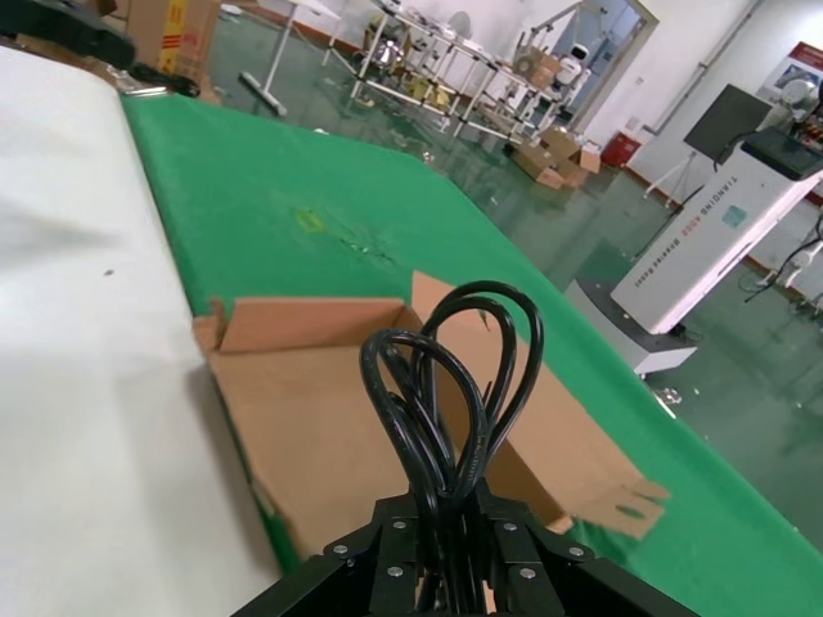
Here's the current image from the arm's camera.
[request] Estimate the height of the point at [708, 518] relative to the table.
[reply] ~0.0in
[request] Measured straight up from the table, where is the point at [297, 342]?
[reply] ~0.6in
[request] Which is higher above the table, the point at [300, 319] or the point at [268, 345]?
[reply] the point at [300, 319]
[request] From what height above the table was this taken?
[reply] ~12.1in
